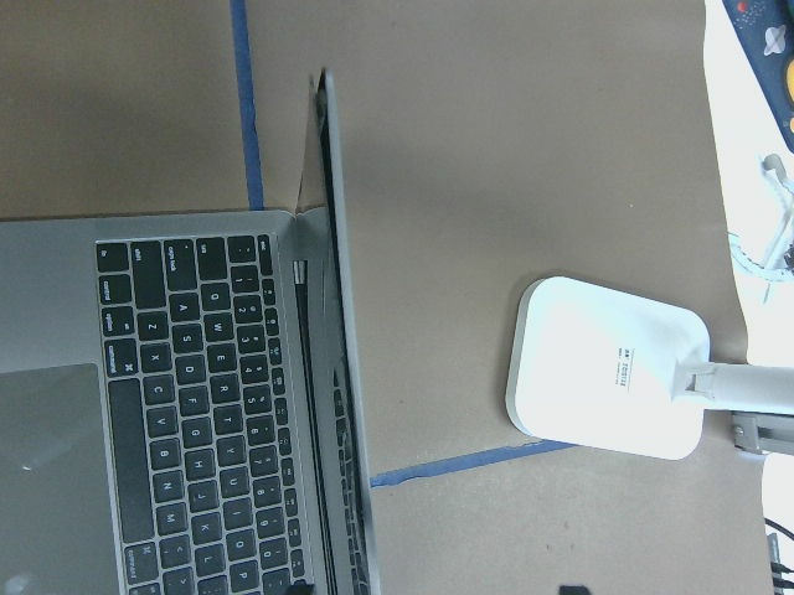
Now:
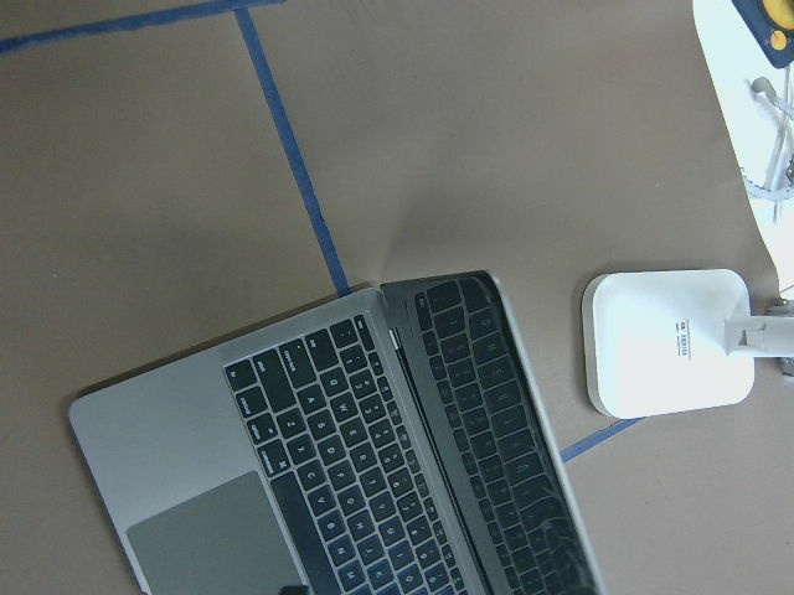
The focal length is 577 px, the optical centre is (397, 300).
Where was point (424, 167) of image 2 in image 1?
[379, 112]
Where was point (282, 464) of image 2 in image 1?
[128, 366]
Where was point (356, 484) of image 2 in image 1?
[208, 416]
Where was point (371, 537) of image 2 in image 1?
[208, 481]
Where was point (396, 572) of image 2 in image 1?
[226, 531]
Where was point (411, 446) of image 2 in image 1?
[284, 394]
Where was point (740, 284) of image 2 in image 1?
[701, 329]
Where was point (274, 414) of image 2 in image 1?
[137, 310]
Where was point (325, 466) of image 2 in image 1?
[178, 385]
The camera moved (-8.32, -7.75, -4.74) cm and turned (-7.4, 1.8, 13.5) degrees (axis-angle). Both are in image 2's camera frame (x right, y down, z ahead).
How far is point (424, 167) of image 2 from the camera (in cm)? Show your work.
Same point in image 1: (379, 112)
Lens distortion: small
Corrected for the turn = (379, 112) rotated by (7.4, -1.8, -13.5) degrees = (305, 38)
Shift in y = 38 - 167 = -129 px
Pixels from centre = 38 - 300 = -262 px
Depth = (focal length * move down - pixels from centre * move ahead) / shift = (577 * (-7.75) - (-262) * (-4.74)) / (-129) = (-4471.75 - 1241.88) / (-129) = -5713.63 / (-129) = 44.3 cm
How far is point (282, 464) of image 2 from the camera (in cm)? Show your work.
Same point in image 1: (128, 366)
Lens distortion: small
Corrected for the turn = (128, 366) rotated by (7.4, -1.8, -13.5) degrees = (124, 355)
Shift in x = 124 - 282 = -158 px
Pixels from centre = 124 - 397 = -273 px
Depth = (focal length * move right - pixels from centre * move ahead) / shift = (577 * (-8.32) - (-273) * (-4.74)) / (-158) = (-4800.64 - 1294.02) / (-158) = -6094.66 / (-158) = 38.6 cm
